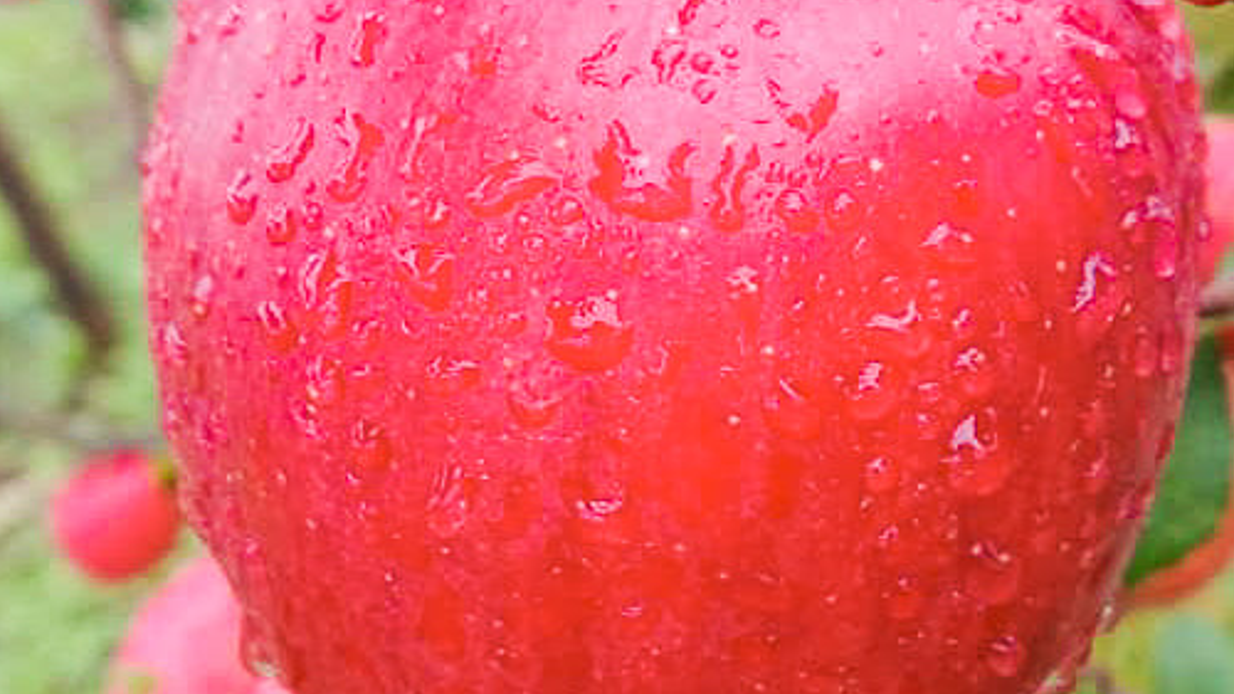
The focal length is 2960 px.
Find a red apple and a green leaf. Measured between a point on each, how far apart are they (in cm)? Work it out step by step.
Red apple: at (665, 317), depth ≈ 20.8 cm
Green leaf: at (1190, 472), depth ≈ 29.4 cm
Difference across the image ≈ 5.5 cm
Depth difference = 29.4 - 20.8 = 8.6 cm
Straight-line distance = √(difference across the image² + depth difference²) = √(5.5² + 8.6²) = 10.2 cm
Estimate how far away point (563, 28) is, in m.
0.211
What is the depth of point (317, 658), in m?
0.225
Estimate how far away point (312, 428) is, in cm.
21.5
